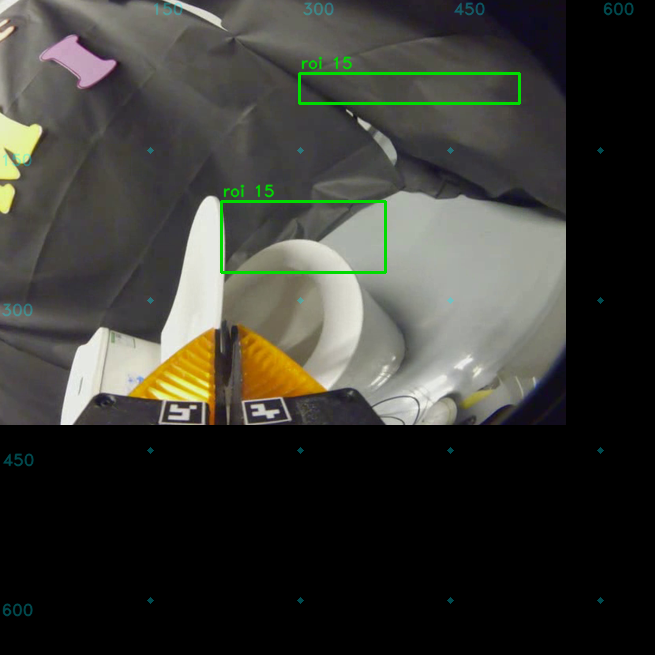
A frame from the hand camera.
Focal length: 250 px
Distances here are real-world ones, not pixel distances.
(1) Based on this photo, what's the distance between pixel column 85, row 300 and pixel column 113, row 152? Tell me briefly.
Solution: Just about 75.9 centimeters.
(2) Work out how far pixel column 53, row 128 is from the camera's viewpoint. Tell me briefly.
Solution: I'd say 56.4 centimeters.
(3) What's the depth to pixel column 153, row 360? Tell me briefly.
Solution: 43.3 centimeters or so.
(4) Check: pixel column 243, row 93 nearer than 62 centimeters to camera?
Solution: no
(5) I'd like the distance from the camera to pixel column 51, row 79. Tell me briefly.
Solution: Approximately 48.1 centimeters.
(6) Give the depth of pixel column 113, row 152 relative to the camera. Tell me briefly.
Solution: Estimated at 72.3 centimeters.
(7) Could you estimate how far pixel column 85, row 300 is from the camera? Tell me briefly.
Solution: 80.2 centimeters from the camera.
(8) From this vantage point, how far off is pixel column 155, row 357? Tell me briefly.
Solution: Depth: 44.8 centimeters.
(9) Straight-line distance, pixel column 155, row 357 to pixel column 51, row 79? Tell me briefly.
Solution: Just about 109.9 centimeters.
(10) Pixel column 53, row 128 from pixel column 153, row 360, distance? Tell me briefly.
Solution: Around 91.0 centimeters, point to point.
